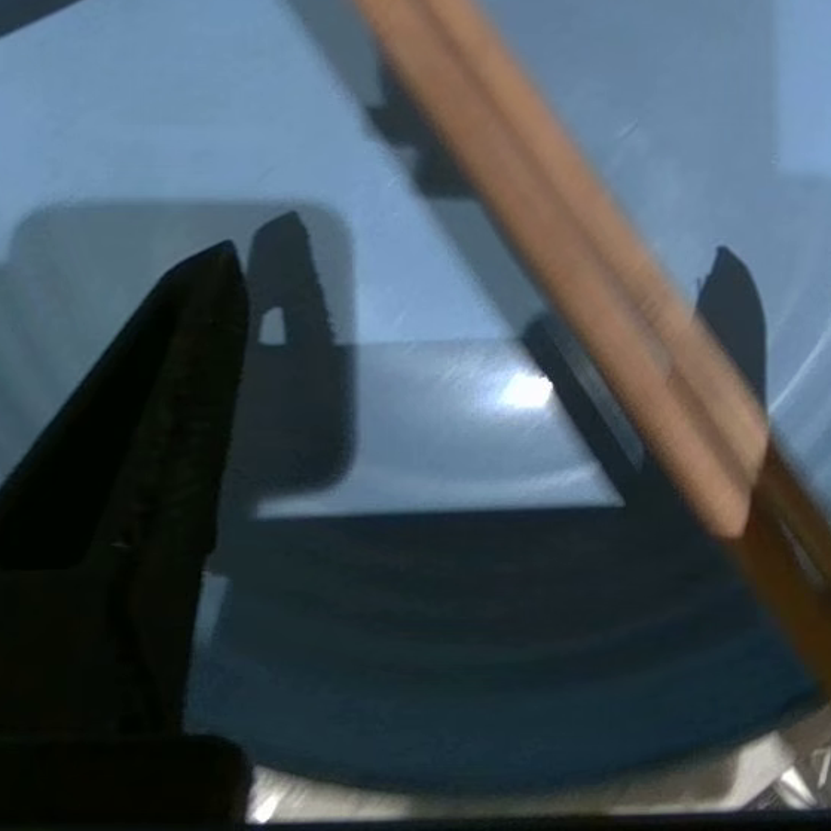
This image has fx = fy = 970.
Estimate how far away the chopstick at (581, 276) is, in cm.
13.7
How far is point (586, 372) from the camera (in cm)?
15.5
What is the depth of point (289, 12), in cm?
16.1
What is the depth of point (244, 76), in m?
0.159
